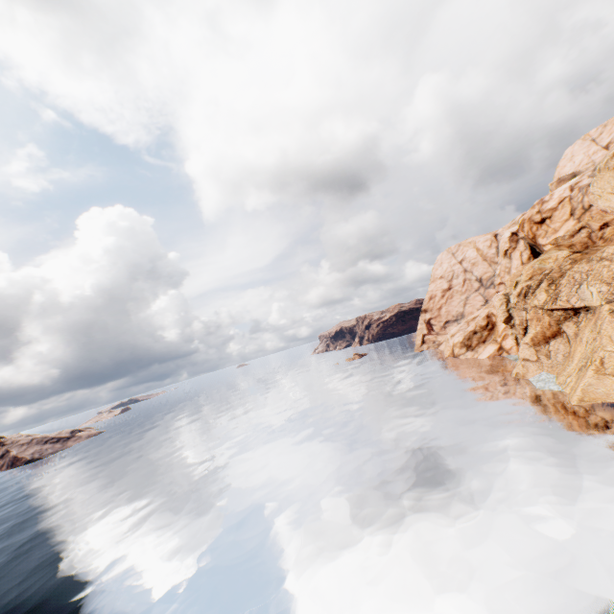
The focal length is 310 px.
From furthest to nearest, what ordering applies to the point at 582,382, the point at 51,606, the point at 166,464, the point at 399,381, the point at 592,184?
the point at 399,381, the point at 166,464, the point at 592,184, the point at 582,382, the point at 51,606

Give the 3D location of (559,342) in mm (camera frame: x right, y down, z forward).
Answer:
(32088, 4445, 38969)

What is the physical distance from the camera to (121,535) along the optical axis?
3078 cm

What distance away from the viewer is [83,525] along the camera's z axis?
36.2 meters

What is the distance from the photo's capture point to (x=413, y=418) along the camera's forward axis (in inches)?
1521

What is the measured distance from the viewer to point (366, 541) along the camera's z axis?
1991cm

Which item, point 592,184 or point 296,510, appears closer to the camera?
point 296,510

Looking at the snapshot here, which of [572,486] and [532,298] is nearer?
[572,486]

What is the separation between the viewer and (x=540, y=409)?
31062 mm

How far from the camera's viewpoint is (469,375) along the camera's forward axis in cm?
4988

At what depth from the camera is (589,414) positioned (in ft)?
89.0

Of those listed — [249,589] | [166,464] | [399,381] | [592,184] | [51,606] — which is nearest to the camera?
[249,589]

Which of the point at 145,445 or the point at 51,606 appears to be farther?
the point at 145,445

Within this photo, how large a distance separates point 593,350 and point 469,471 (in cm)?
2043

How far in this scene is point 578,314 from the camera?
37.7m

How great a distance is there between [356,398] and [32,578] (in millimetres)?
45310

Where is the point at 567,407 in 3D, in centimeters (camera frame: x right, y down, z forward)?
(2525, 972, 2977)

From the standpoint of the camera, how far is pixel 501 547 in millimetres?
16562

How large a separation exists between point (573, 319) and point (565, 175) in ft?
173

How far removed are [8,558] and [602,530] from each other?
5306 cm

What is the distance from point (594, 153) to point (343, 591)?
93188mm

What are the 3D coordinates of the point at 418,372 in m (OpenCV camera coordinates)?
(22.77, 13.39, 62.53)

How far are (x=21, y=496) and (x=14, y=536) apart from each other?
26.8m
